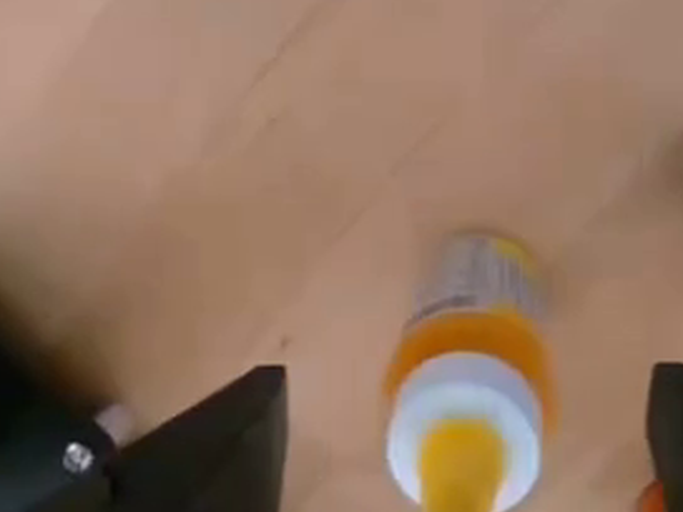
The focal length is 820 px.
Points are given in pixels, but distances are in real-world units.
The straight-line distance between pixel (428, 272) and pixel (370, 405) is 2 inches.
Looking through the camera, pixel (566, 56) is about 9 inches away.
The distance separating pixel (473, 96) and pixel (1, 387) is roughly 7 inches.
